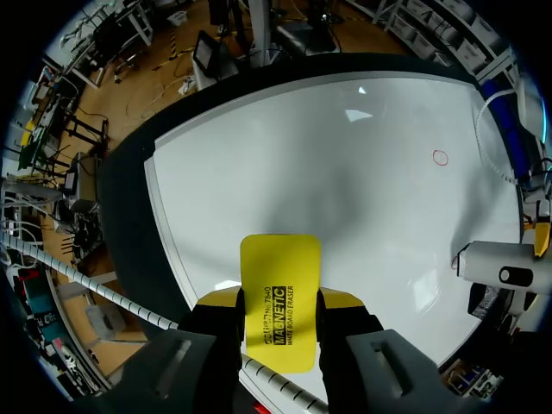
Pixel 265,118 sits 18.5 cm from the camera.
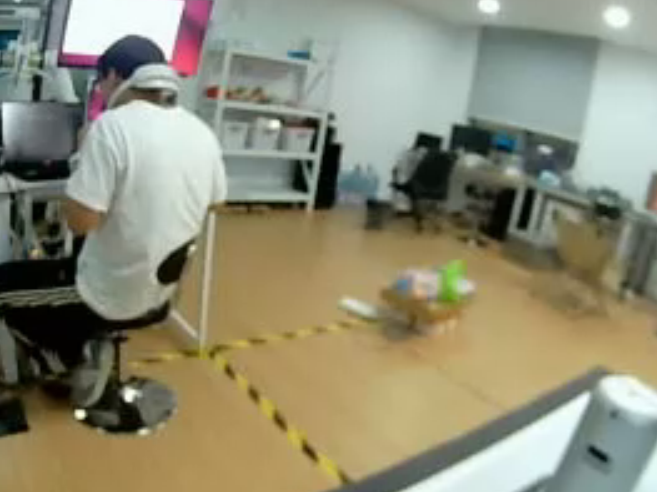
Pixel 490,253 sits 490.8 cm from the camera.
